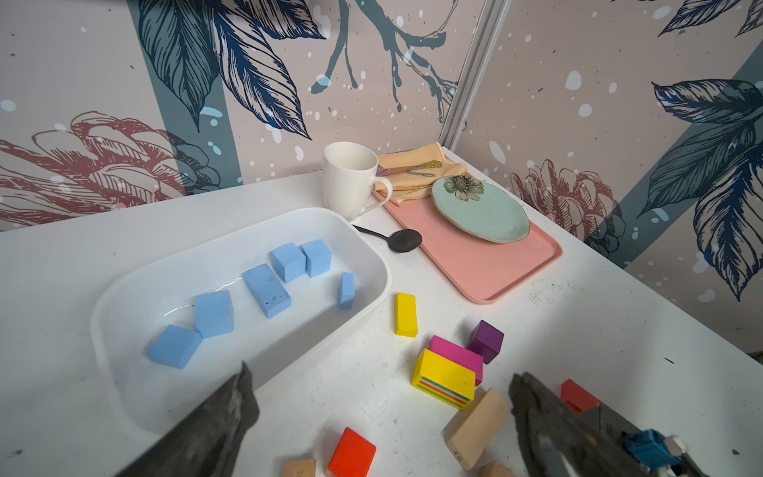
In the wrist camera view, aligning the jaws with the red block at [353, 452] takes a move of 2.1 cm to the left and 15.3 cm down.
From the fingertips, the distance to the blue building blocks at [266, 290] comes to 25.2 cm.
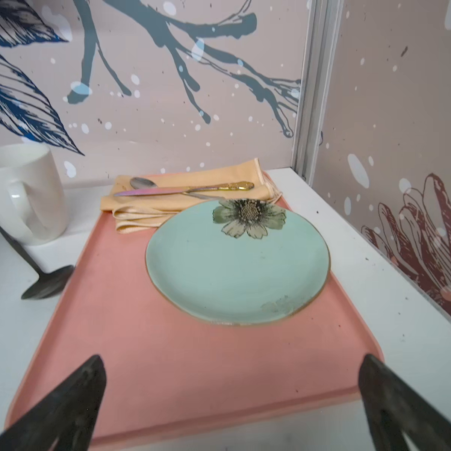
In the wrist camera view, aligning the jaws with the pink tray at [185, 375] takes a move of 3.7 cm to the left and 9.8 cm down.
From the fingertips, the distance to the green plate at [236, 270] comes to 18.1 cm.
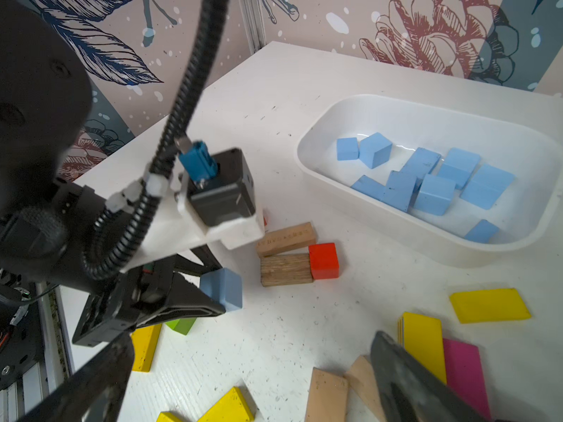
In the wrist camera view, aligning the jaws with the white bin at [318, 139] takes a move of 9.8 cm to the right and 1.5 cm up.
